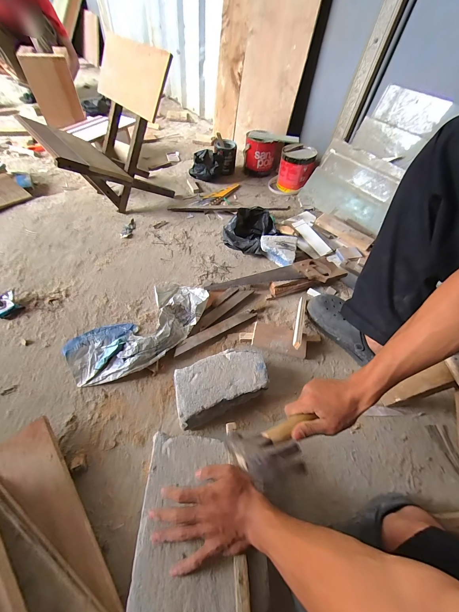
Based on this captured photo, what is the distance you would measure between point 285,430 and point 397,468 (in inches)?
13.46

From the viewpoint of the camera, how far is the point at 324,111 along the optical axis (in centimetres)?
122.6

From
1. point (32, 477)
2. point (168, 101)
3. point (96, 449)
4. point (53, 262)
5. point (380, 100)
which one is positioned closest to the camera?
point (32, 477)

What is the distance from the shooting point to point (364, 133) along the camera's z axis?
96.5cm

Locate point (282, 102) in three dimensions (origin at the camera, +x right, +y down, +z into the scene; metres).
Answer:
(0.256, -0.986, 1.150)

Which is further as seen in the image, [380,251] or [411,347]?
[380,251]

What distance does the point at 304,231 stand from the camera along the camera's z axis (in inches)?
36.41

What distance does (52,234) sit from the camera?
83.5 cm

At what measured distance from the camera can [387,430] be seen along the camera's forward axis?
0.55 meters

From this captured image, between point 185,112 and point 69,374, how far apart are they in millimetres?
2010

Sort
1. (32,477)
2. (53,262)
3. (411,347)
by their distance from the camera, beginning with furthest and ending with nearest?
1. (53,262)
2. (32,477)
3. (411,347)

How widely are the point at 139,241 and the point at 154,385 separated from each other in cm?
53.0

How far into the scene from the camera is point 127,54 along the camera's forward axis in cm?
66.2

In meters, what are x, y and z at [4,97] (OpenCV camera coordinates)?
(-1.505, -1.393, 1.588)

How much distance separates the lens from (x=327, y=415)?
0.35m

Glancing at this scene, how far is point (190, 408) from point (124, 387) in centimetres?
18.7

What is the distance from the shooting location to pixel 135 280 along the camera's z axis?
745 millimetres

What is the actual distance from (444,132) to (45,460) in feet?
2.89

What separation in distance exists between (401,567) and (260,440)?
0.18 m

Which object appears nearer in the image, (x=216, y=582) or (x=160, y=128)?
(x=216, y=582)

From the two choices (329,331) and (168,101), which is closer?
(329,331)

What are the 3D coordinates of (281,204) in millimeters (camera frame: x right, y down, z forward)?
(234, -453, 1060)

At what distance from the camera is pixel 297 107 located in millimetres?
1153
